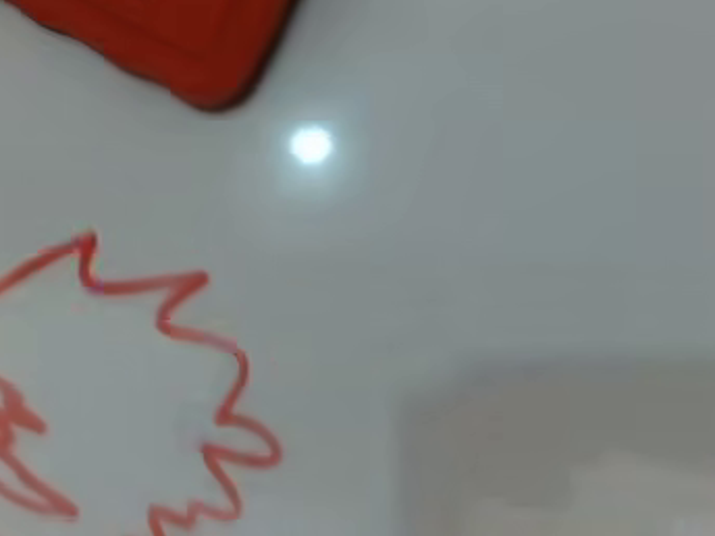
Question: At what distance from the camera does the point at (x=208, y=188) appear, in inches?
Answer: 10.3 in

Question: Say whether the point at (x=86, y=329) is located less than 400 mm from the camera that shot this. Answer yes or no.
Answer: yes

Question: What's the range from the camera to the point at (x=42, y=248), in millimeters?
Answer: 261 mm

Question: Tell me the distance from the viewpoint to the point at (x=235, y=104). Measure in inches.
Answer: 10.3 in

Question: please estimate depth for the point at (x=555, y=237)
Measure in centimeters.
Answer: 26.0 cm

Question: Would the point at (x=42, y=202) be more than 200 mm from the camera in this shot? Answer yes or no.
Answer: yes

